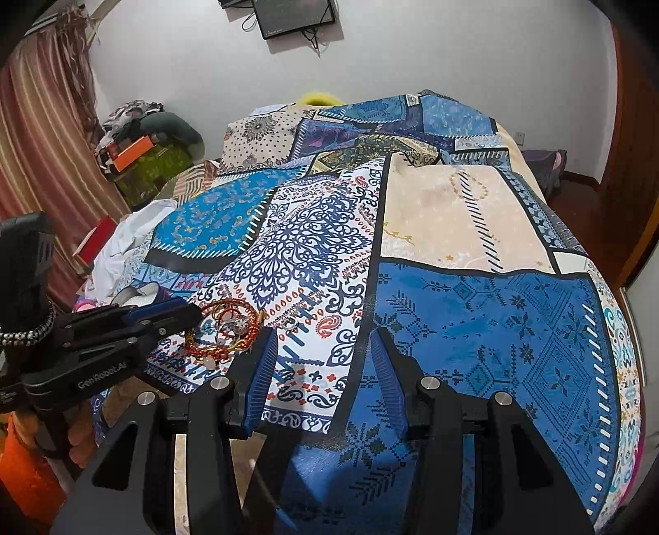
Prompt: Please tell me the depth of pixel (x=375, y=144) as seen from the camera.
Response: 43.8 cm

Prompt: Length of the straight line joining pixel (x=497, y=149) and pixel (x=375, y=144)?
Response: 25.8 cm

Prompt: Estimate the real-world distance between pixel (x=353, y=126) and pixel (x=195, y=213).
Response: 46.7 cm

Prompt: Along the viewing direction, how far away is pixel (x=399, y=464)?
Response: 8.1 cm

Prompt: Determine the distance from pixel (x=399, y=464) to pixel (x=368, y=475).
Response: 1.4 cm

